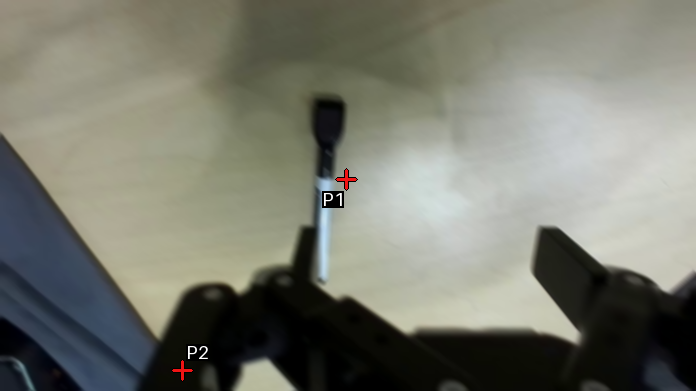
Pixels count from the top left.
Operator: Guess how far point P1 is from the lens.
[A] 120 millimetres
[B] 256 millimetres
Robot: B
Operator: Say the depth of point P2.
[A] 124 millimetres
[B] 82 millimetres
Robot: B
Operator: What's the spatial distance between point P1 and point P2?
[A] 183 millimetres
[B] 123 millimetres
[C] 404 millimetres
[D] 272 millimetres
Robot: A
